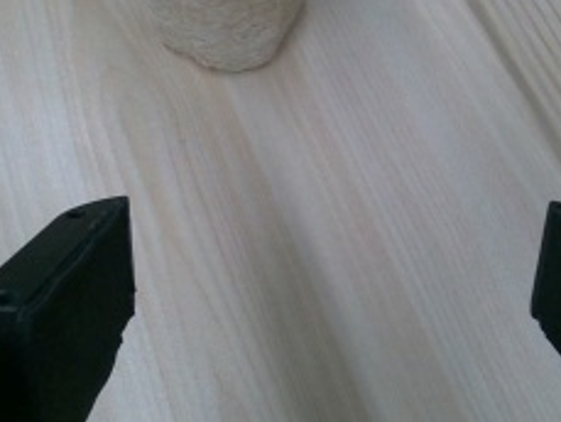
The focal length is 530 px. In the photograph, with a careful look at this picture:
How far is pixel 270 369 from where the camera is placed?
17.5cm

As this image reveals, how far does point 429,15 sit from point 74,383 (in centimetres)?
18.1

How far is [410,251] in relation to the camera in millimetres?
182

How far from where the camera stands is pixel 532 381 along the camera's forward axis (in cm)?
17.4

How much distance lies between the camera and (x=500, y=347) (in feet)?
0.578

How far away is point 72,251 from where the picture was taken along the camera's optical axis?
7.8 cm

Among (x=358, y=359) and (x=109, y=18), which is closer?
(x=358, y=359)

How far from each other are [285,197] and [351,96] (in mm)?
45

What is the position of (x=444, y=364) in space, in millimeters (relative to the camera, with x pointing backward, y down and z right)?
(-175, 50, 53)

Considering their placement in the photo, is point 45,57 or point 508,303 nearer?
point 508,303

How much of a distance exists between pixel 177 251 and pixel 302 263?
0.043 meters

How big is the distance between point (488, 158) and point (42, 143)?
161 mm

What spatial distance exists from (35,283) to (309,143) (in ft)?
0.436

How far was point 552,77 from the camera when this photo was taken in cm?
19.5

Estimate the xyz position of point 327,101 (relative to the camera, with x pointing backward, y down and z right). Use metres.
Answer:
(-0.194, -0.040, 0.017)

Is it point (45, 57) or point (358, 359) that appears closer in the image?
point (358, 359)

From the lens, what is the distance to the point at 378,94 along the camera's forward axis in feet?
0.638

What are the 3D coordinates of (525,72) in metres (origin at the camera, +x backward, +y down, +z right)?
(-0.195, -0.052, 0.091)

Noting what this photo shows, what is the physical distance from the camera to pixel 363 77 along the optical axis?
196 millimetres

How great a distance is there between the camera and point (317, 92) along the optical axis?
195 mm

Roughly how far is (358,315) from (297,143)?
2.49 inches
